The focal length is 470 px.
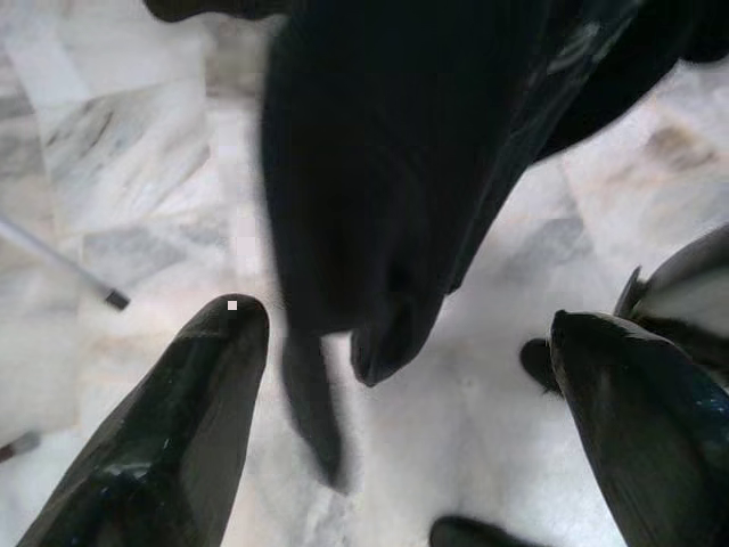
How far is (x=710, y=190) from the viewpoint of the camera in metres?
0.830

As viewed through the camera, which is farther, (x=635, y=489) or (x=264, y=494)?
(x=264, y=494)

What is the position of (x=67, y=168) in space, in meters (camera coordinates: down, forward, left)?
(-0.209, 0.892, 0.592)

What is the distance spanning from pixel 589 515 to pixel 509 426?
0.486ft

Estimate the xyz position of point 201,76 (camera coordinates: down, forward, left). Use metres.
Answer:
(-0.409, 0.947, 0.353)

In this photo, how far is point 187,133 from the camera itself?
90.3cm

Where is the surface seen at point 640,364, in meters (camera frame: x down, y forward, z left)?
(0.014, 0.071, -0.041)

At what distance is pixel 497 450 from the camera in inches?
26.27

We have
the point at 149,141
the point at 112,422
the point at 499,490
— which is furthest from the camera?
the point at 149,141

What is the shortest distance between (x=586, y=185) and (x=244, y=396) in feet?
2.878

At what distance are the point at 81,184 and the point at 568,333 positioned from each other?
1.005 metres

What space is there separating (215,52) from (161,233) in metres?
0.417

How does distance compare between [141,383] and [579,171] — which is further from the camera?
[579,171]

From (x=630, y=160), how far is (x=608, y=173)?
5.3cm

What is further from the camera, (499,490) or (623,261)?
(623,261)

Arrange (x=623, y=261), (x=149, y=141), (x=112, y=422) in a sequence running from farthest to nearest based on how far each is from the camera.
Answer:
(x=149, y=141) → (x=623, y=261) → (x=112, y=422)

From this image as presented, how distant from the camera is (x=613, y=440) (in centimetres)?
7.7

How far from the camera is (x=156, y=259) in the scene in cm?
81.6

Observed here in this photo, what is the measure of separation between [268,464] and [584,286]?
1.876 ft

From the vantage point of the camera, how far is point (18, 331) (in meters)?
0.785

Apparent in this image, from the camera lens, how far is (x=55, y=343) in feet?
2.532

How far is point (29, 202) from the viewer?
871 millimetres

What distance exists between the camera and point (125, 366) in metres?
0.749
